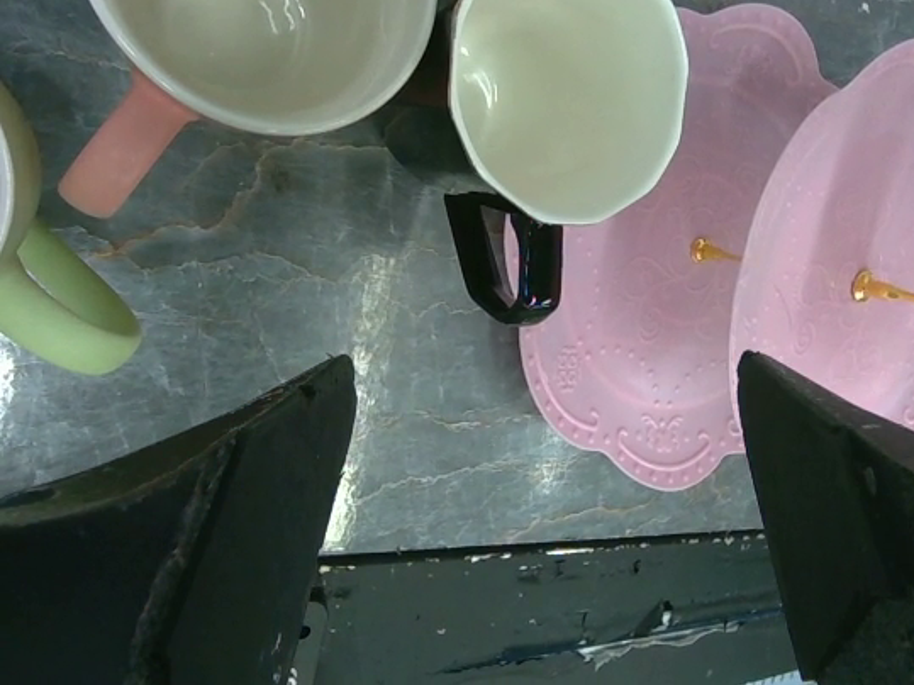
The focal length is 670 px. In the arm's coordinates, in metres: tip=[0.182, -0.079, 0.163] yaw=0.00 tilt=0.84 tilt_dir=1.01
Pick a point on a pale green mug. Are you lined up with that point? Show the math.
Pale green mug: at (61, 314)
Where the gripper would land if lowered straight down: (356, 272)
Error right in the picture ~ -0.094 m
Error up in the picture ~ 0.011 m (measured parallel to the ground, though from here the point appears below the landing spot)
Picture right, in the arm's axes = (cos(yaw), sin(yaw)) = (cos(0.00), sin(0.00)) = (1.000, 0.000)
Picture up, in the arm's axes = (-sin(yaw), cos(yaw)) = (0.000, 1.000)
Move = error right * picture right + error up * picture up = -0.094 * (1.000, 0.000) + 0.011 * (0.000, 1.000) = (-0.094, 0.011) m
Goal = tip + move = (0.182, -0.079) + (-0.094, 0.011) = (0.088, -0.068) m
Distance to move = sqrt((-0.094)**2 + 0.011**2) = 0.095 m
Lined up (within 0.02 m)? 0.095 >= 0.02, so no
